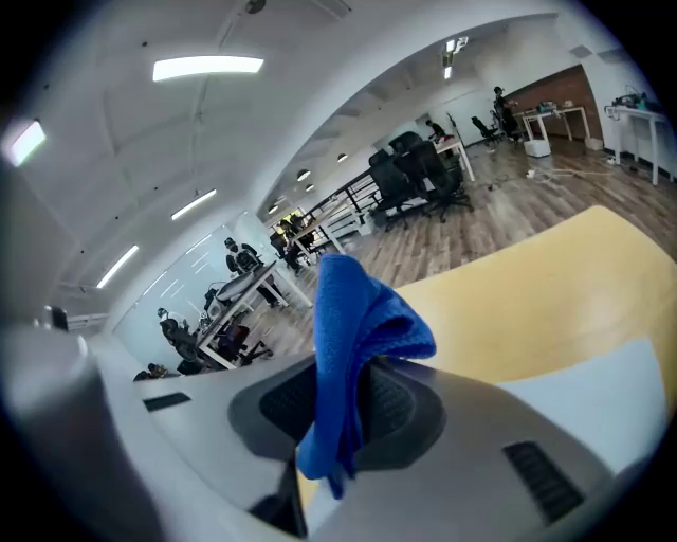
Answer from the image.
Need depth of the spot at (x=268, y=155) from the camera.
308.6 centimetres
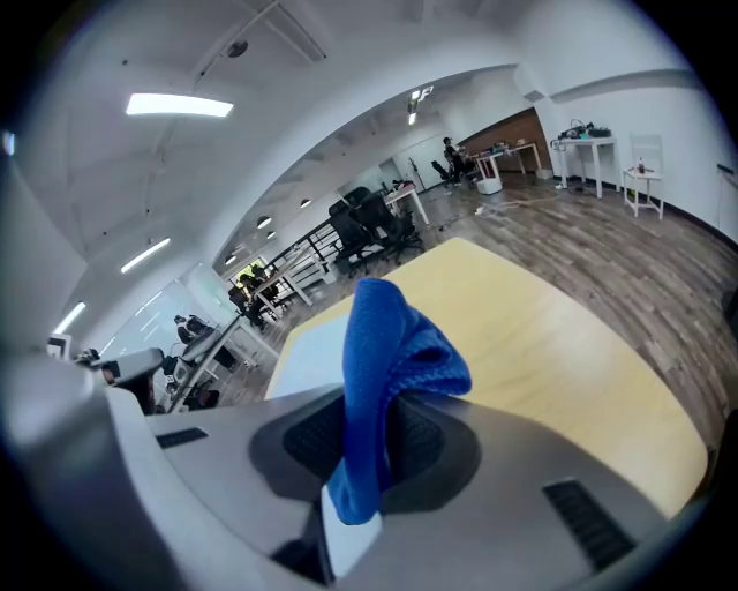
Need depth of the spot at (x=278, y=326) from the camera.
309.2 centimetres
